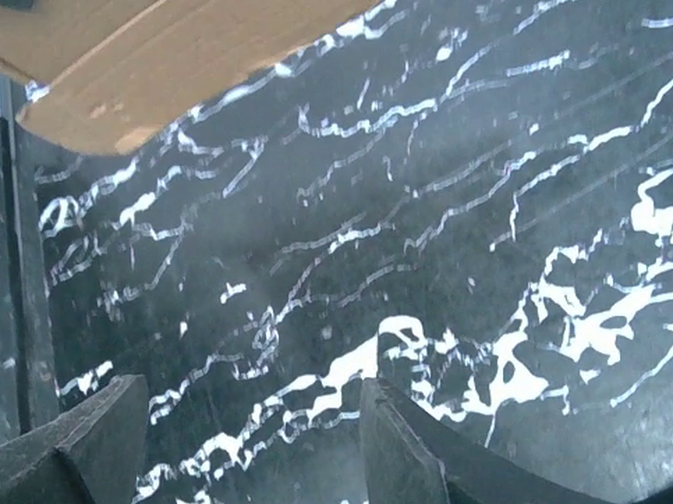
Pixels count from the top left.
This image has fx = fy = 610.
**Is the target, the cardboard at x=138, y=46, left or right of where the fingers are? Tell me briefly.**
Left, I think.

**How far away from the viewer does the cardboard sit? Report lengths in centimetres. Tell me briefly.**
About 25.5 cm.

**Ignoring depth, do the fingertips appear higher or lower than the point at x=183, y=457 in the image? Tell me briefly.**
The fingertips are higher in the image.

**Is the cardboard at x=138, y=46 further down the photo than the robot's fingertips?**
No.

